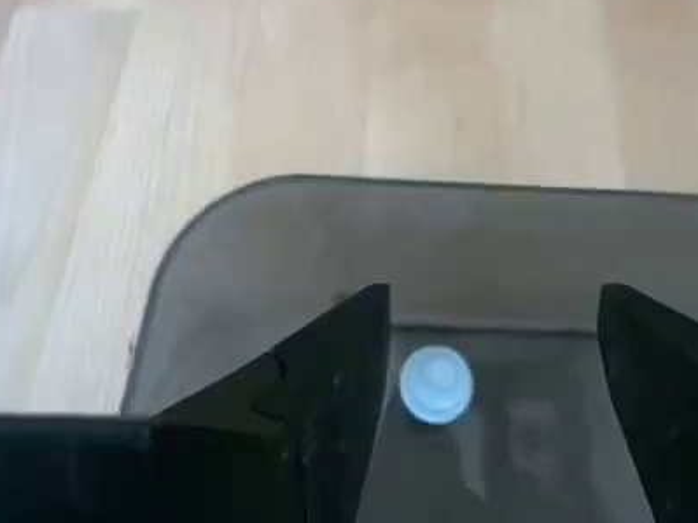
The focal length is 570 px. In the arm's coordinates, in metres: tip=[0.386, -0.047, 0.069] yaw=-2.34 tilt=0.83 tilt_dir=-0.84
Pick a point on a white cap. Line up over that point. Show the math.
White cap: pixel (434, 387)
Spot straight below the gripper: (467, 352)
Error right in the image: about -0.008 m
Error up in the image: about -0.008 m
Image right, in the arm's axes = (cos(yaw), sin(yaw)) = (cos(-2.34), sin(-2.34)) = (-0.696, -0.718)
Image up, in the arm's axes = (-sin(yaw), cos(yaw)) = (0.718, -0.696)
Move = error right * image right + error up * image up = -0.008 * (-0.696, -0.718) + (-0.008) * (0.718, -0.696) = (0.000, 0.011) m
Target = tip + move = (0.386, -0.047) + (0.000, 0.011) = (0.386, -0.036) m
Distance to move = sqrt(0.000^2 + 0.011^2) = 0.011 m
Lined up to begin with (within 0.02 m)? 0.011 < 0.02, so yes
